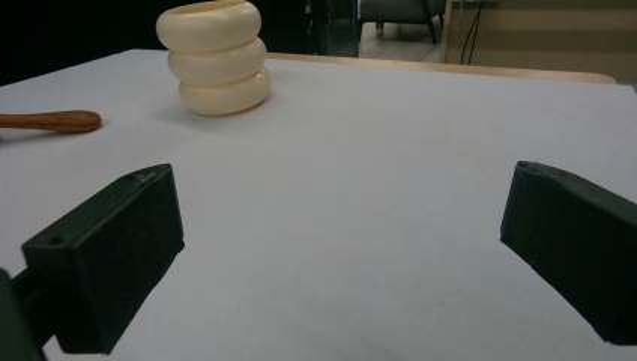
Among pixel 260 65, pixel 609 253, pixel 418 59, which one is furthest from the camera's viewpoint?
pixel 418 59

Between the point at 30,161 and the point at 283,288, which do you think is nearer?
the point at 283,288

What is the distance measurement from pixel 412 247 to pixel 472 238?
34mm

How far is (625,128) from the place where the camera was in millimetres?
255

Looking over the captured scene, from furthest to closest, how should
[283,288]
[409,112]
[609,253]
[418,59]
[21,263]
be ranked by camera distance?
[418,59], [409,112], [21,263], [283,288], [609,253]

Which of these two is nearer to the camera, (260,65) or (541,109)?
(541,109)

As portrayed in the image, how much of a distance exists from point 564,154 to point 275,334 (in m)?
0.234

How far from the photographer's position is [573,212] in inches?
2.69

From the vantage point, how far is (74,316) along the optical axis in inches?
2.29

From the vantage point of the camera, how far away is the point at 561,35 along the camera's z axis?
1.164 meters

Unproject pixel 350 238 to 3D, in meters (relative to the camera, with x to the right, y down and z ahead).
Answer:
(0.019, 0.033, 0.187)

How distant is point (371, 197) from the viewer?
0.705ft

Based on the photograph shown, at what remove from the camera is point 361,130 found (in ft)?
0.959

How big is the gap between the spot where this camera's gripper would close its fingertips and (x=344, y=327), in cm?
6.4

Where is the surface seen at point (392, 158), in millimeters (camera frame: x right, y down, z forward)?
(58, -17, 250)

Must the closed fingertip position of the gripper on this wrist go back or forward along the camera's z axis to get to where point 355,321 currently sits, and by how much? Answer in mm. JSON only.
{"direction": "forward", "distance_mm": 33}

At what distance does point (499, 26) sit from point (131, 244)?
5.055 ft

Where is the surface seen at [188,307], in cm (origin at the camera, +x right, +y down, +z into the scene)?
(-6.3, 6.1, 15.8)

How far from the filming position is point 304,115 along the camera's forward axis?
1.085 feet

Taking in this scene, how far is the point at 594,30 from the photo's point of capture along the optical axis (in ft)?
3.633

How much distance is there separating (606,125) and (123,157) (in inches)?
16.09

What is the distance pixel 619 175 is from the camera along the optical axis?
0.210m

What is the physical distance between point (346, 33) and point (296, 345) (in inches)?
78.54

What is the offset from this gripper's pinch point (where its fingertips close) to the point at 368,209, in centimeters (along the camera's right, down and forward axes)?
(2.4, 1.0, 9.3)

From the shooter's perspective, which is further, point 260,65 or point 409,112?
point 260,65

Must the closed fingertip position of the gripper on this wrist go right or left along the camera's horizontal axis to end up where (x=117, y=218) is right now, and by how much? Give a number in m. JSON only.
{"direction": "left", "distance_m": 0.049}

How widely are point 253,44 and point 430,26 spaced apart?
3.289 metres
